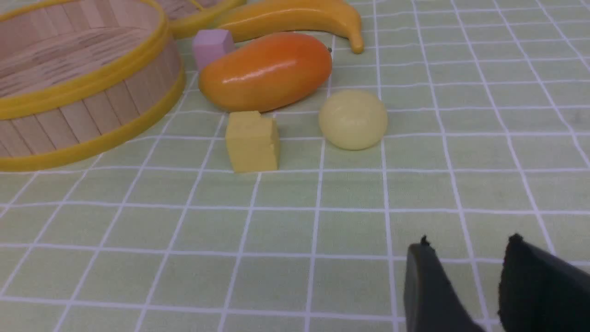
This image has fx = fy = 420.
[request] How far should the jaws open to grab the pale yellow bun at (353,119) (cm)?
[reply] Around 5.4 cm.
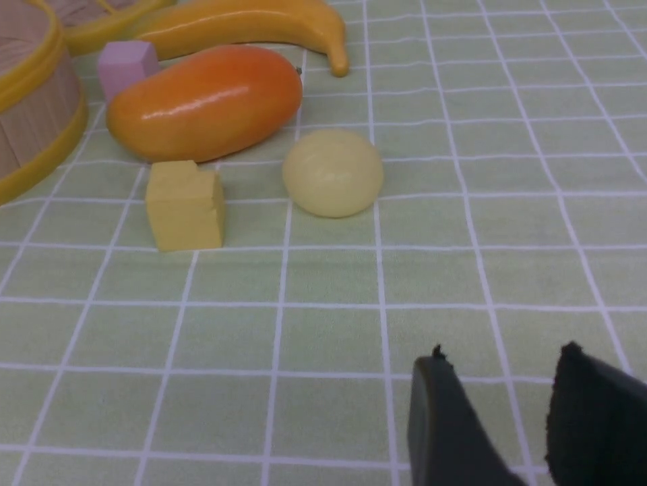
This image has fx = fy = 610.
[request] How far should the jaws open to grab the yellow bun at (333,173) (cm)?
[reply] Around 5.4 cm.
